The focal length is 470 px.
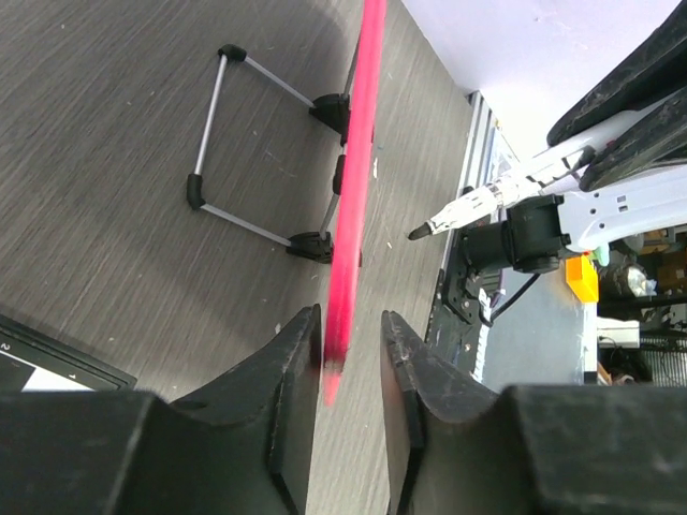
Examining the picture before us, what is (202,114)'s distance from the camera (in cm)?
37.1

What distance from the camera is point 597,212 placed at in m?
0.490

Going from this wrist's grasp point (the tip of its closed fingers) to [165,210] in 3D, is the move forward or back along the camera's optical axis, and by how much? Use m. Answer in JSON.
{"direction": "forward", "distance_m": 0.184}

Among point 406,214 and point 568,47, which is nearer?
point 406,214

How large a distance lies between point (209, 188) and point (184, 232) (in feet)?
0.143

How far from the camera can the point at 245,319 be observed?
1.197 feet

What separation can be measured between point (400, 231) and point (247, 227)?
0.218m

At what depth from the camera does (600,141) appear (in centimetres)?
13.9

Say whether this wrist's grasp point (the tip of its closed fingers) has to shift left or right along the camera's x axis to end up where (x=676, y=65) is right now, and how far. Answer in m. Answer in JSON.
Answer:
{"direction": "right", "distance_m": 0.097}

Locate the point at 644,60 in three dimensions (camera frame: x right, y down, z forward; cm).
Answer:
(8.7, -5.7, 13.1)

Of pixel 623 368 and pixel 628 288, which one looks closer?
pixel 628 288

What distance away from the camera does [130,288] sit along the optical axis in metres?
0.306

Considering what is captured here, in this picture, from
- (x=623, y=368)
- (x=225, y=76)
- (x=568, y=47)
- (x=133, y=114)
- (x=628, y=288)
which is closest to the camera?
(x=133, y=114)

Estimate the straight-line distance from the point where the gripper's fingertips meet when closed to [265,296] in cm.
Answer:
24.4

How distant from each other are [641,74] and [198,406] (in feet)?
0.481

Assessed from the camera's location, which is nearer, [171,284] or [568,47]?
[171,284]

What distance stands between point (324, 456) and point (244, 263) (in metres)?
0.179

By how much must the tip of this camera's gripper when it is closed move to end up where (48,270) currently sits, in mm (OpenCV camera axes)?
(-174, -11, 124)

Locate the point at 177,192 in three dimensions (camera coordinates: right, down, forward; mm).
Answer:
(-121, -48, 343)

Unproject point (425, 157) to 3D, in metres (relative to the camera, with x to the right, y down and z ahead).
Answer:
(0.110, -0.134, 0.616)

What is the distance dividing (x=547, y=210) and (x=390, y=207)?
0.598ft

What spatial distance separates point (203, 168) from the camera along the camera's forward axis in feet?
1.191

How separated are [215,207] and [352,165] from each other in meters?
0.271

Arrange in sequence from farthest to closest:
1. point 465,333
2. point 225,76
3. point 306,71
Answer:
1. point 465,333
2. point 306,71
3. point 225,76

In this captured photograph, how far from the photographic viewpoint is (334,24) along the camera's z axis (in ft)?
1.706

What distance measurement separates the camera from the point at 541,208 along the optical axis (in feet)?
1.749

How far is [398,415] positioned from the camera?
3.48 inches
